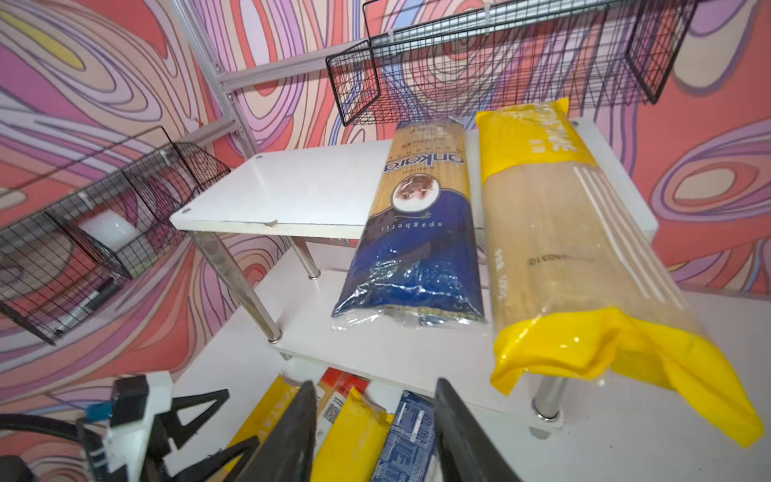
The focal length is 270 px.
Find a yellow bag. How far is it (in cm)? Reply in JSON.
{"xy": [590, 305], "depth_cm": 10.4}
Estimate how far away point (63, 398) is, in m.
0.496
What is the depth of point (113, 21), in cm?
51.2
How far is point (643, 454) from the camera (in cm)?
34.7
